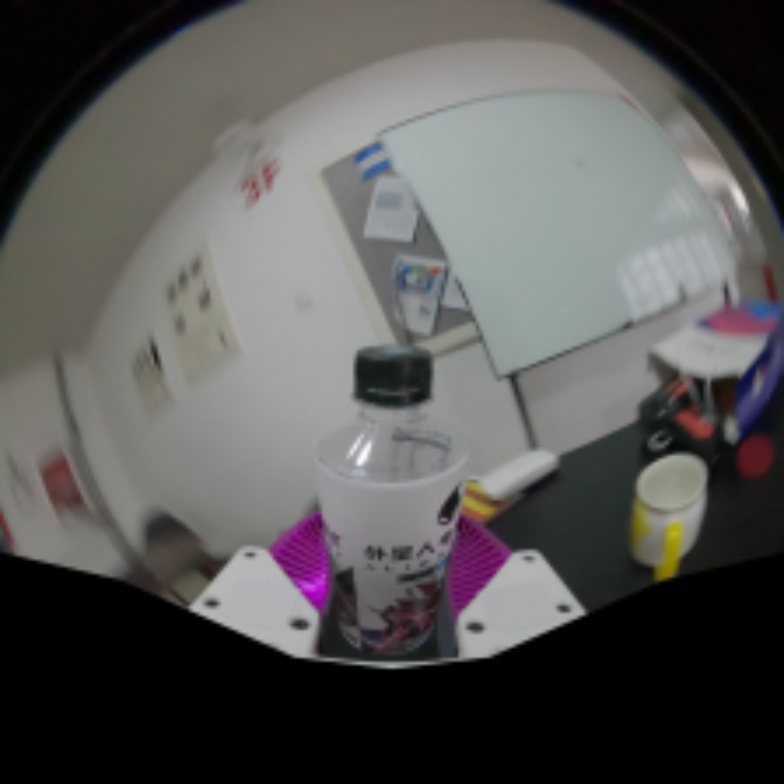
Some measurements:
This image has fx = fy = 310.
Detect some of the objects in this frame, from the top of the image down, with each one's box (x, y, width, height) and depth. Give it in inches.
grey bulletin board: [322, 154, 158, 200], 44.3 in
white paper sheet: [441, 270, 28, 42], 44.9 in
white eraser: [476, 452, 84, 48], 17.5 in

